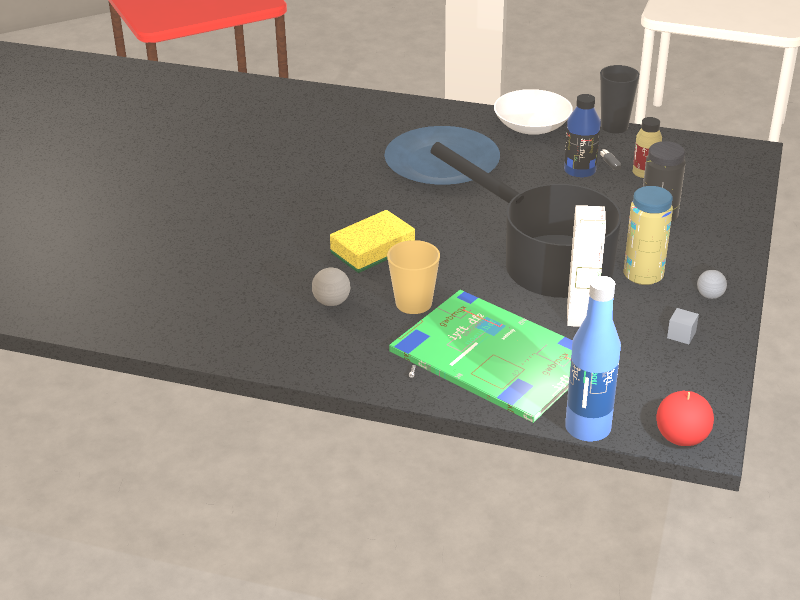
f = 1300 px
Could you tell me how far apart the book at (491,354) and point (438,128) really are in metres? Number only. 0.63
From this vantage point, how far off is the jar at (648,235) in metres? Number only. 1.89
what is distance of point (456,422) to the camera
(Unit: metres) Number only. 1.71
I'm wondering how far the cup at (617,97) is from the bowl at (533,111). (Unit: metres) Number only. 0.17
Which one is more distant from the lens: the book at (491,354) or the bowl at (533,111)? bowl
